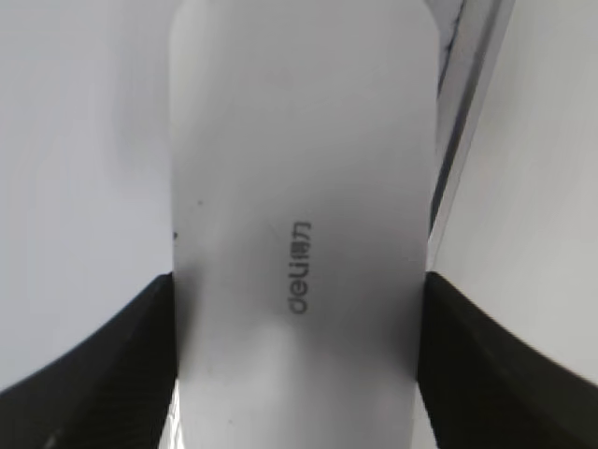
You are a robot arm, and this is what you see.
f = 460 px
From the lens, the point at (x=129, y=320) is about 92mm away.
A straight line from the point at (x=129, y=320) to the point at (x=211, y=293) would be 21mm long.
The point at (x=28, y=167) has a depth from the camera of 188mm.
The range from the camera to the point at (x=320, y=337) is 109mm.
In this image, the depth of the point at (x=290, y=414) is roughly 113mm.
